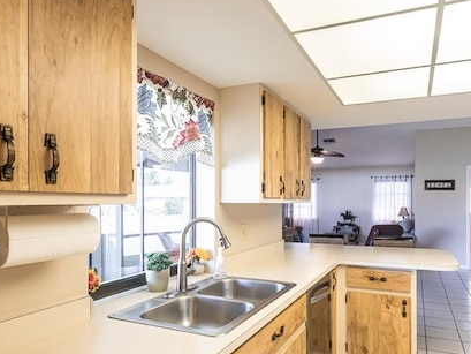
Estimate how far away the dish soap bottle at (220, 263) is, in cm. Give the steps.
Edge pixels: (218, 246), (219, 278)
Physical size ~ 19.1 cm
Size in pixels = sqrt((219 - 218)**2 + (278 - 246)**2) = 32 px
Focal length ~ 330 px
Distance from the camera = focal length * physical size / size in pixels = 330 * 19.1 / 32 = 197.0 cm
